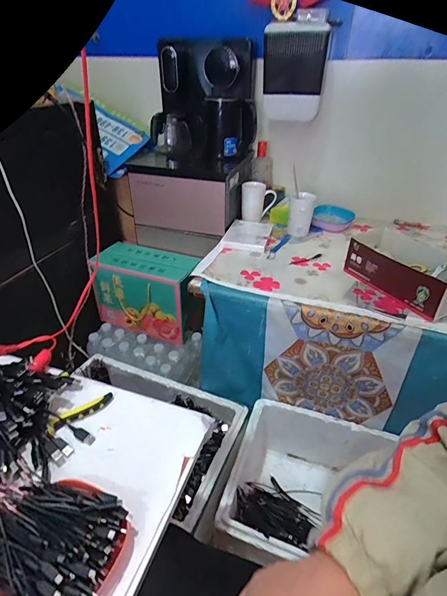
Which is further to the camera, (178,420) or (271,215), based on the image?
(271,215)

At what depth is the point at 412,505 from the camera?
0.999 ft

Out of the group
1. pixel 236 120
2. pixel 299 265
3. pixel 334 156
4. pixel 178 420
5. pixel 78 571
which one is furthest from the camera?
pixel 334 156

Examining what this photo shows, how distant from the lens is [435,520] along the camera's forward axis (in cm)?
29.5

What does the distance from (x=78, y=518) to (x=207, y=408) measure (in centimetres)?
56.9

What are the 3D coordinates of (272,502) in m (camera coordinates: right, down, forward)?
(0.120, 0.496, 0.856)

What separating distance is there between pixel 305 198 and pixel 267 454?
73.7 cm

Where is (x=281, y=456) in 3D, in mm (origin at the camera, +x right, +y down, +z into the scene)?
(167, 453, 1007)

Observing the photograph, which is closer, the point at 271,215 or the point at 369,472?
the point at 369,472

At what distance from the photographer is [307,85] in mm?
960

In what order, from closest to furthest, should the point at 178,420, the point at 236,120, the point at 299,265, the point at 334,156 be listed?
1. the point at 178,420
2. the point at 299,265
3. the point at 236,120
4. the point at 334,156

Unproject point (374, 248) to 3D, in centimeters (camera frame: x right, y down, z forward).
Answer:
(35.8, -11.8, 83.5)

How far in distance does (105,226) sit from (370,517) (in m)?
1.115

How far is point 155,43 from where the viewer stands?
3.423ft

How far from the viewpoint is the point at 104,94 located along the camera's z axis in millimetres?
1201

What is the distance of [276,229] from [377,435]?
2.062ft

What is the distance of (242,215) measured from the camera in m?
1.133

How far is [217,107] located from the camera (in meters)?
1.009

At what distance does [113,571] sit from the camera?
39.0 cm

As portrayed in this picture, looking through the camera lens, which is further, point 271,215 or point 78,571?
point 271,215

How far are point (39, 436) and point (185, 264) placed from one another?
650 millimetres

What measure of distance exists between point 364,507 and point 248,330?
56.9 centimetres

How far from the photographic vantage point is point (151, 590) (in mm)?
429
